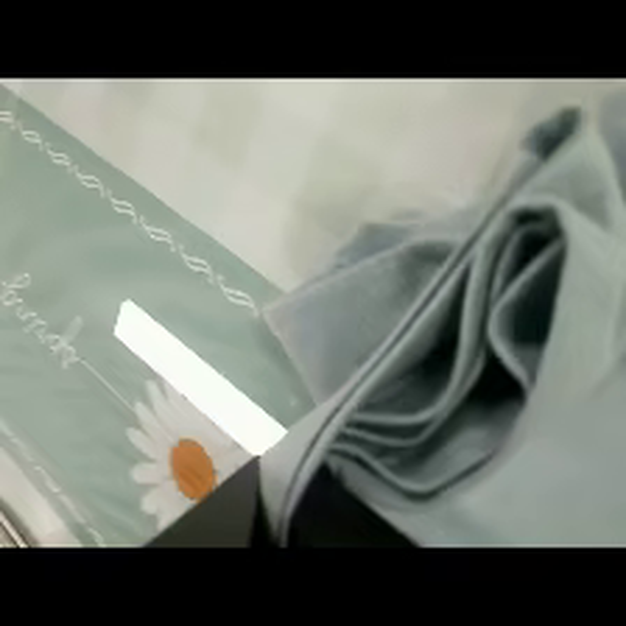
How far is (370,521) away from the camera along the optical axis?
0.144 meters
